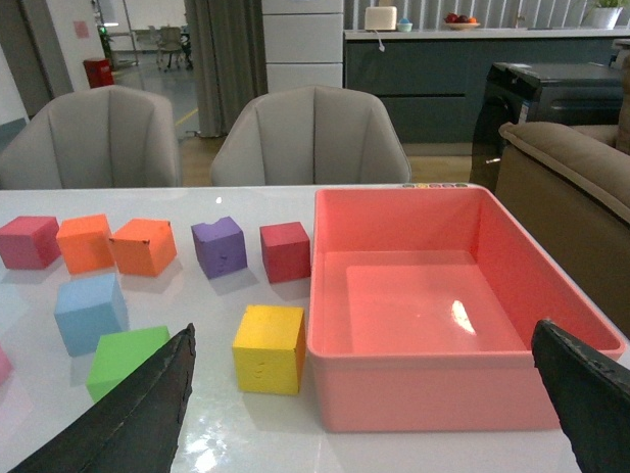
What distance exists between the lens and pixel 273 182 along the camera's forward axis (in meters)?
1.074

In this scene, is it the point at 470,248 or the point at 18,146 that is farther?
the point at 18,146

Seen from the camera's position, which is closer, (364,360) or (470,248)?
(364,360)

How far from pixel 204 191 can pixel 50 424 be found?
552mm

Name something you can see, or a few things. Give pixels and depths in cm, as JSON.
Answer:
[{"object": "pink bin", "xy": [425, 401], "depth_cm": 33.4}]

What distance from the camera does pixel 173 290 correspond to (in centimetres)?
56.0

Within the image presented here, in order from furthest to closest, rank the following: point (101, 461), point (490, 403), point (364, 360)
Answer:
point (490, 403) → point (364, 360) → point (101, 461)

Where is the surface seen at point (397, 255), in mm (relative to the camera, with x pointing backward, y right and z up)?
(-616, 125, -29)

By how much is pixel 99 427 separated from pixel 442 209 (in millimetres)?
575

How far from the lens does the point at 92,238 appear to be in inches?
22.83

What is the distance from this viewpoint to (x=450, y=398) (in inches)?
13.05

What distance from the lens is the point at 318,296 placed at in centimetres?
41.1

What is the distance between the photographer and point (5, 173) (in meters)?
1.026

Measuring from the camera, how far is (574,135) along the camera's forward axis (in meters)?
1.367

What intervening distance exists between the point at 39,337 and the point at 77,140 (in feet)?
2.477

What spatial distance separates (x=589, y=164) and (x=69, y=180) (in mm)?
1476

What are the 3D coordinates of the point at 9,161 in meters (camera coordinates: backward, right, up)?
(-1.025, -0.776, 0.190)

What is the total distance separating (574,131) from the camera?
1409 mm
